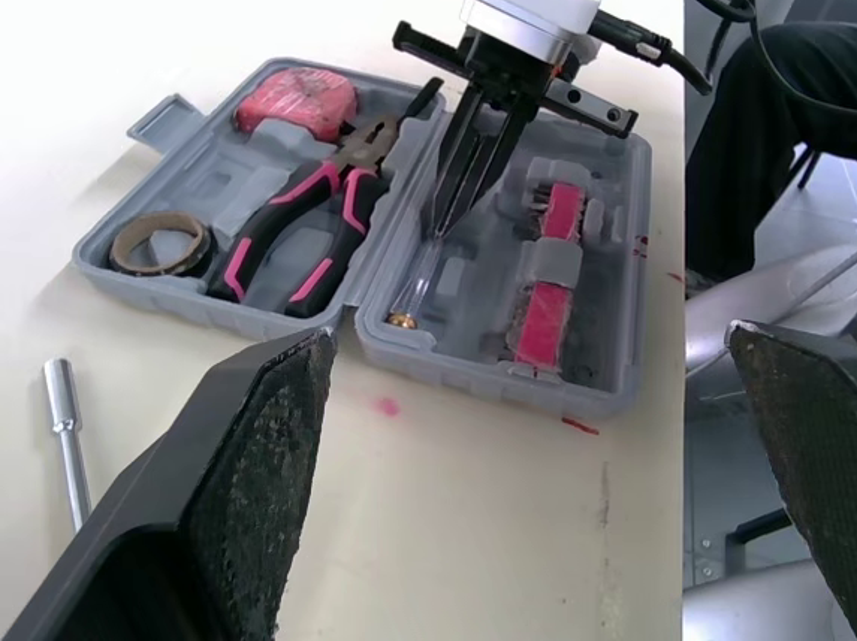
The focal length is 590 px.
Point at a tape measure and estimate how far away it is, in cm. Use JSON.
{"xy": [295, 94], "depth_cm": 33.9}
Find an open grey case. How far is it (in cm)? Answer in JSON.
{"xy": [494, 374], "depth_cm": 22.9}
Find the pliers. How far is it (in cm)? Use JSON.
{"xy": [349, 227], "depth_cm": 27.5}
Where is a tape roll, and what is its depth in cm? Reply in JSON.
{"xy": [165, 239], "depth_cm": 26.5}
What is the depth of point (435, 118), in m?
0.338
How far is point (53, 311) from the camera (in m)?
0.245
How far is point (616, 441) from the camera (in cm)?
23.9
